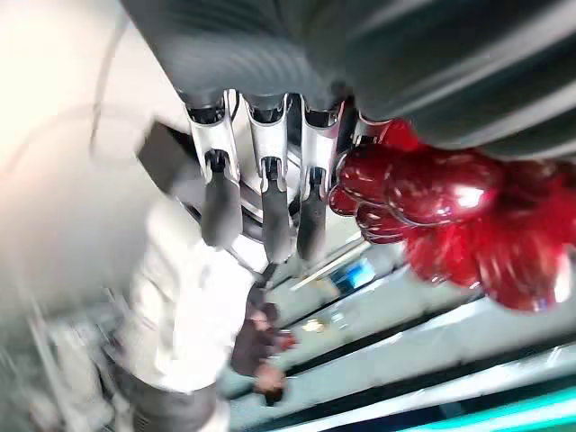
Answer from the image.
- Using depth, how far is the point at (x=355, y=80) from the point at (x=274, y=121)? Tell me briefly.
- From the point at (x=355, y=80) to the point at (x=274, y=121) it is 0.073 m.
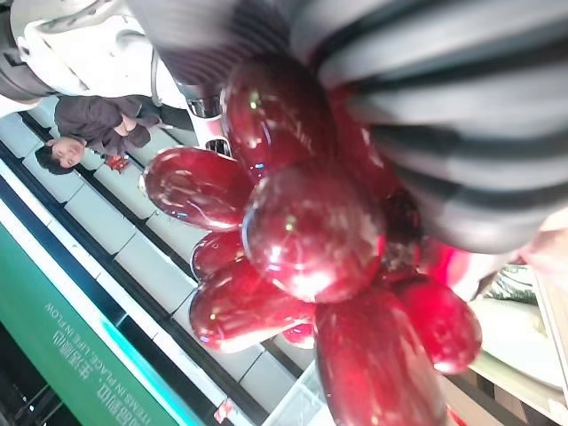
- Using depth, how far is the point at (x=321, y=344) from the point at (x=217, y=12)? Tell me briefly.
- From the point at (x=321, y=344) to the point at (x=217, y=12) it is 0.088 m.
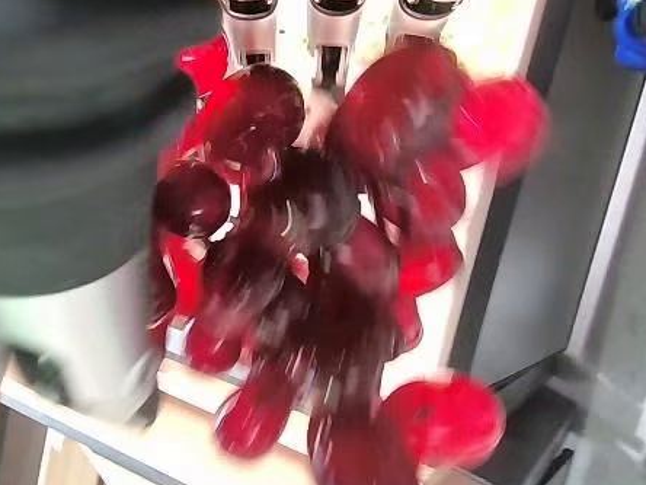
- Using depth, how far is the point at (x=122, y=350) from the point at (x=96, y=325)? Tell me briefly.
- From the point at (x=122, y=350) to the point at (x=96, y=325) it is 0.011 m.
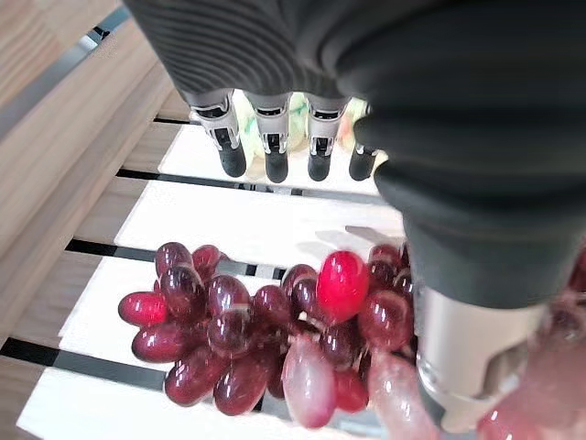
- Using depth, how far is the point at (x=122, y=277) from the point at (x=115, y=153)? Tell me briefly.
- From the point at (x=122, y=277) to the point at (x=115, y=153) it is 0.123 m.
